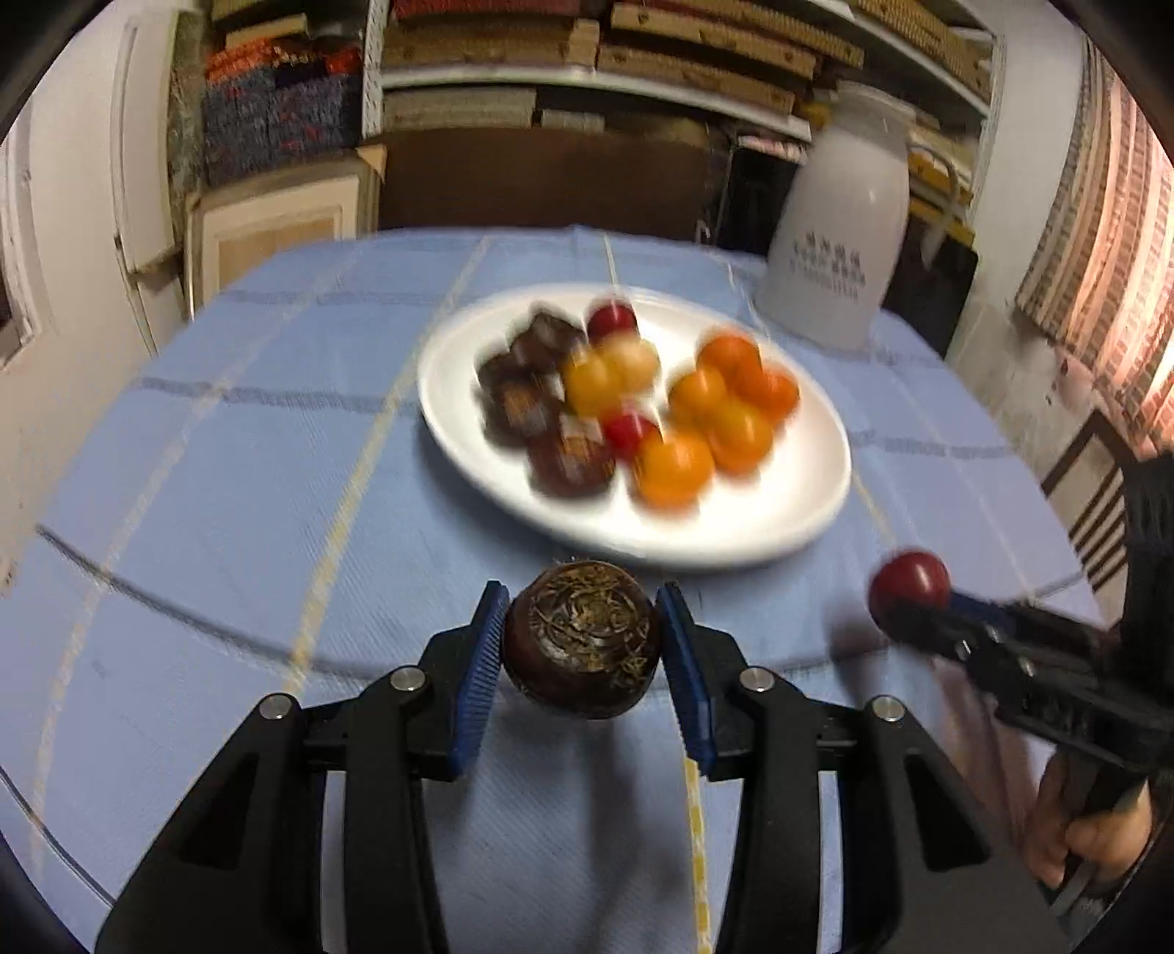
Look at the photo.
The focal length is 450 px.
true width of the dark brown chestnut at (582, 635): 4 centimetres
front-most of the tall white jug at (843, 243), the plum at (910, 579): the plum
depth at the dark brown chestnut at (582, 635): 10 centimetres
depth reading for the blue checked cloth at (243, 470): 21 centimetres
